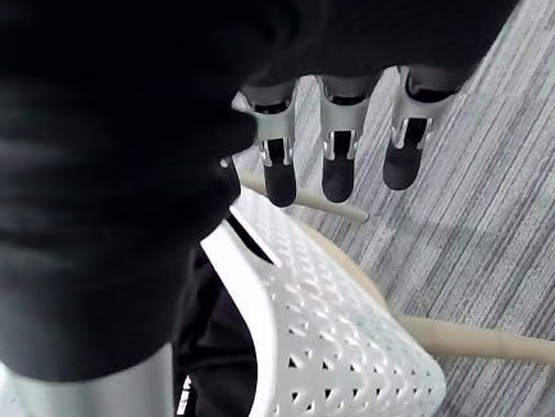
Looking through the camera, point (x=414, y=146) is about 6.5 inches away.
The distance from the camera to point (x=536, y=164) is 23.7 inches.
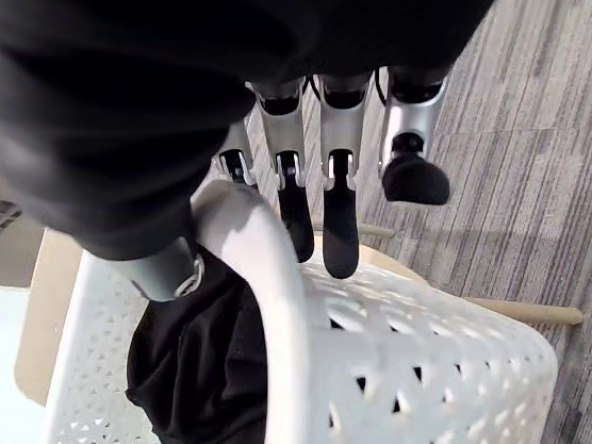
Looking through the camera, point (x=508, y=323) is about 6.3 inches away.
The distance from the camera to point (x=541, y=228) is 23.9 inches.
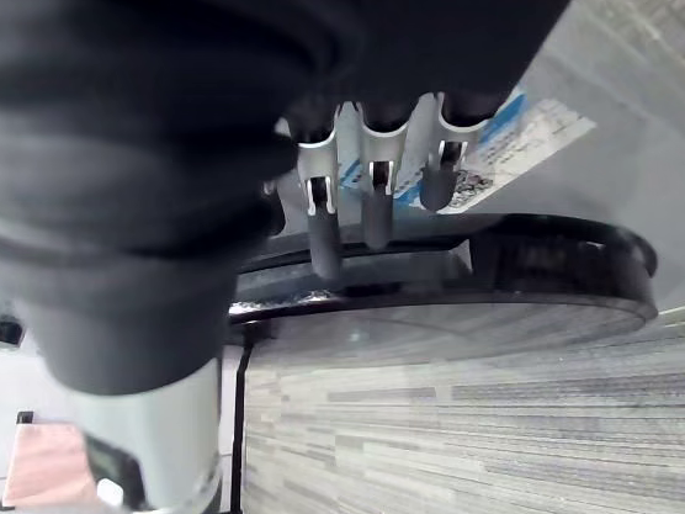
Looking through the camera, point (x=625, y=406) is about 22.8 inches away.
The distance from the camera to point (x=170, y=70) is 1.7 inches.
